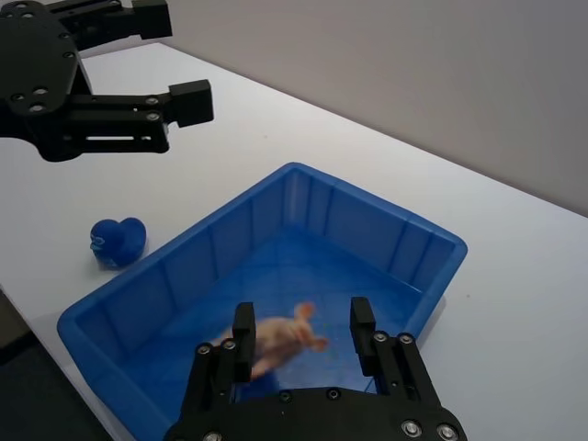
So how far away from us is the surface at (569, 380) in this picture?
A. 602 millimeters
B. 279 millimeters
B
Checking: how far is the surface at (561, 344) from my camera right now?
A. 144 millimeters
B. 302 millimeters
B
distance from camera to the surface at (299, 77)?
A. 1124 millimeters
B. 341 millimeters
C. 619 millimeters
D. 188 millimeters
C
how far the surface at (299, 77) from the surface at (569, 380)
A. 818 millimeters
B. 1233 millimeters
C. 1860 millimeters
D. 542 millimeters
D
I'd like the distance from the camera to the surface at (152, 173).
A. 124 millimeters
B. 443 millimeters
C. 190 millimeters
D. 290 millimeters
B
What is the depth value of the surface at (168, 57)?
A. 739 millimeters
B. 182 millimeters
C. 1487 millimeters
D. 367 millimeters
A
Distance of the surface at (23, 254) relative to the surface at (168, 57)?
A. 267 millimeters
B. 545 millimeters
B
